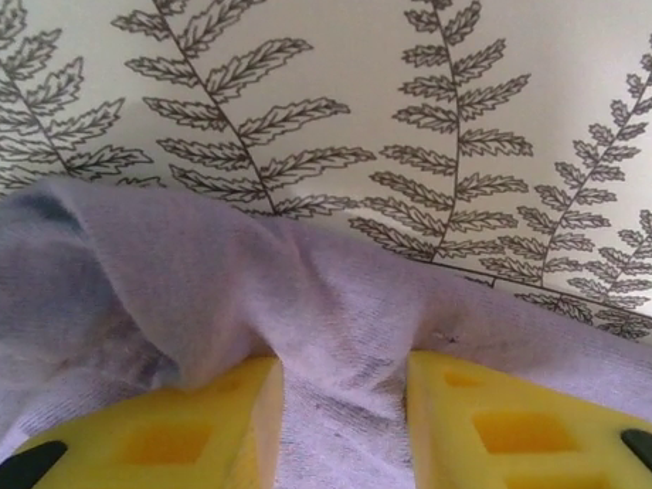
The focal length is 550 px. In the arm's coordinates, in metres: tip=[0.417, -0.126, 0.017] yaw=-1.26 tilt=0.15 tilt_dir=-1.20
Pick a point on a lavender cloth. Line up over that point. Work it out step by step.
Lavender cloth: pixel (158, 274)
Where the gripper would land: (342, 375)
Gap right in the image ≈ -0.025 m
Gap up in the image ≈ 0.030 m
Image right, in the arm's axes = (cos(yaw), sin(yaw)) = (cos(-1.26), sin(-1.26)) = (0.306, -0.952)
Image up, in the arm's axes = (-sin(yaw), cos(yaw)) = (0.952, 0.306)
Move = gap right × image right + gap up × image up = -0.025 × (0.306, -0.952) + 0.030 × (0.952, 0.306) = (0.021, 0.033) m
New position = tip + move = (0.417, -0.126) + (0.021, 0.033) = (0.438, -0.093) m
Length of the move = √(0.021² + 0.033²) = 0.039 m
Lined up already (within 0.02 m)? 0.039 ≥ 0.02, so no
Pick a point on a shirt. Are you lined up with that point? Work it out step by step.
Shirt: pixel (328, 294)
Where the gripper would land: (342, 375)
Gap right in the image ≈ -0.003 m
Gap up in the image ≈ 0.021 m
Image right, in the arm's axes = (cos(yaw), sin(yaw)) = (cos(-1.26), sin(-1.26)) = (0.306, -0.952)
Image up, in the arm's axes = (-sin(yaw), cos(yaw)) = (0.952, 0.306)
Move = gap right × image right + gap up × image up = -0.003 × (0.306, -0.952) + 0.021 × (0.952, 0.306) = (0.019, 0.009) m
New position = tip + move = (0.417, -0.126) + (0.019, 0.009) = (0.436, -0.117) m
Length of the move = √(0.019² + 0.009²) = 0.021 m
Lined up (within 0.02 m)? 0.021 ≥ 0.02, so no
